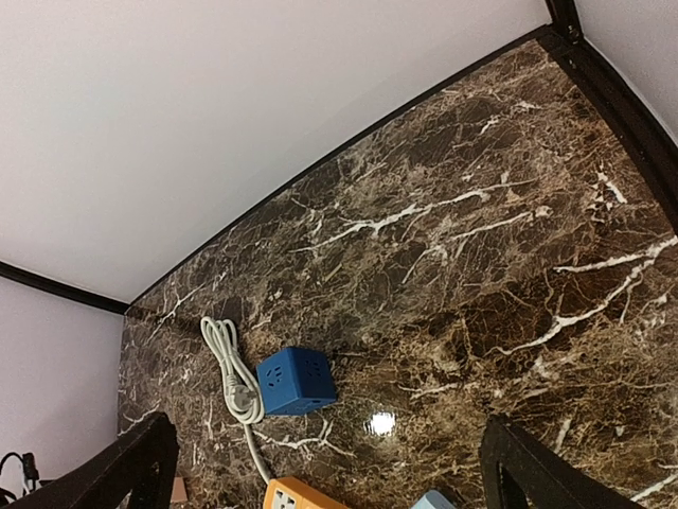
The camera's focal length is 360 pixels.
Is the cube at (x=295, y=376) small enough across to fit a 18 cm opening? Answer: yes
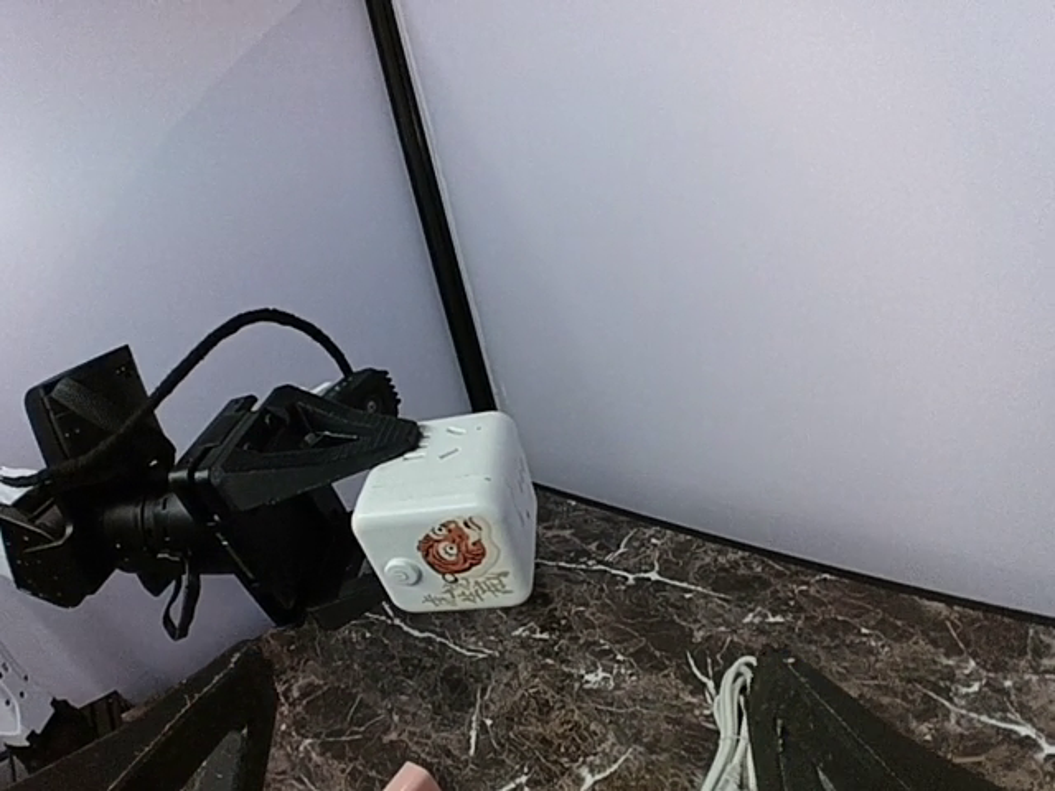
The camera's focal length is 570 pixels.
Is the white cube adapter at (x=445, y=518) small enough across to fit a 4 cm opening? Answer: no
